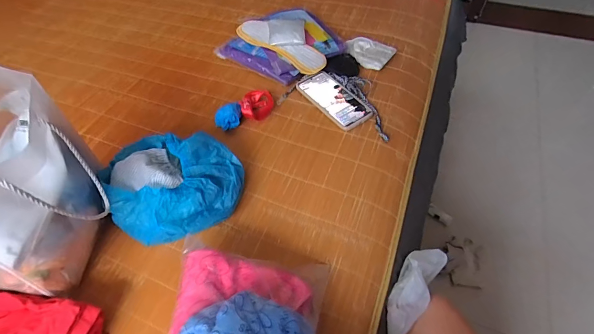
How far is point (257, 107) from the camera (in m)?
0.678
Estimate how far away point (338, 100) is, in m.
0.715
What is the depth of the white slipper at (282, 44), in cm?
78.8
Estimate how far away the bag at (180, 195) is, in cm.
54.5
